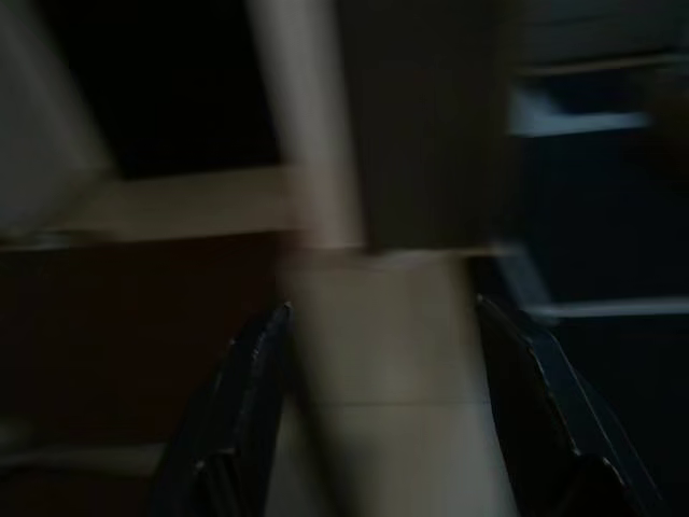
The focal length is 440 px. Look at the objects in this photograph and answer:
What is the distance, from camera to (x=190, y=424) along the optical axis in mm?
69

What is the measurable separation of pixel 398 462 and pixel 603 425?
86.5 cm

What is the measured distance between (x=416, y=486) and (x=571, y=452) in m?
0.853

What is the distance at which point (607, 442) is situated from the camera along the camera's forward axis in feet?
0.212

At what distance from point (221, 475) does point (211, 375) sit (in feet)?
0.069

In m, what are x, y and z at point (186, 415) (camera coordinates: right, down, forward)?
(-0.027, 0.026, 0.071)

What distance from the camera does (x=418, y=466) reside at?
2.747ft

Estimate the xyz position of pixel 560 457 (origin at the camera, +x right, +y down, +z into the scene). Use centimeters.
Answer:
(3.3, 3.1, 6.9)

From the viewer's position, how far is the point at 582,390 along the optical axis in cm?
7.2

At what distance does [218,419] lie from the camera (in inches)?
2.75

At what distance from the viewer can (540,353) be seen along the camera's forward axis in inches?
3.10

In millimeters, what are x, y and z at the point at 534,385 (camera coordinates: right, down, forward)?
(32, 22, 76)

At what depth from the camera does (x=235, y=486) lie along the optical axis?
0.217 feet

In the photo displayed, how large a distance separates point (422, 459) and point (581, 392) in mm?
863

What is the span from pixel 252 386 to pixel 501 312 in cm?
5.6

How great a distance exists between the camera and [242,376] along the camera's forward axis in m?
0.078

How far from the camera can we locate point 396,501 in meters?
0.802
